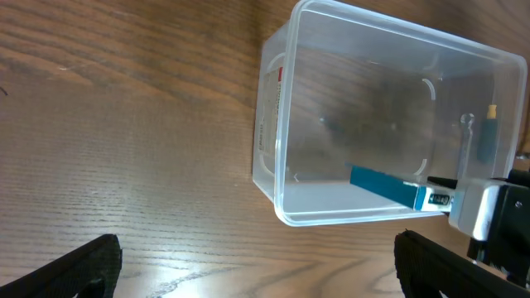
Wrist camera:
the container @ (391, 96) approach depth from the fingertips: 29.7 cm.
the container side relative to gripper (left/right): Right.
